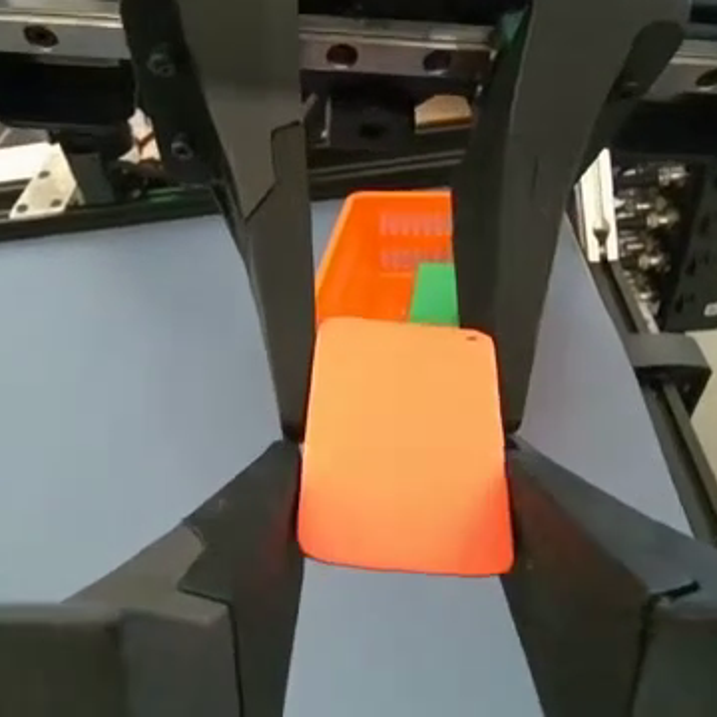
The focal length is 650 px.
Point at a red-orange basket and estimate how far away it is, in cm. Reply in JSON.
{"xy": [391, 238], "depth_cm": 42.3}
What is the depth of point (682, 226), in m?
0.534
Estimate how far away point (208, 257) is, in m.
0.495
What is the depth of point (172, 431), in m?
0.382
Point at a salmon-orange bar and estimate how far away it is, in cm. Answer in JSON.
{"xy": [403, 480], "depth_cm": 9.7}
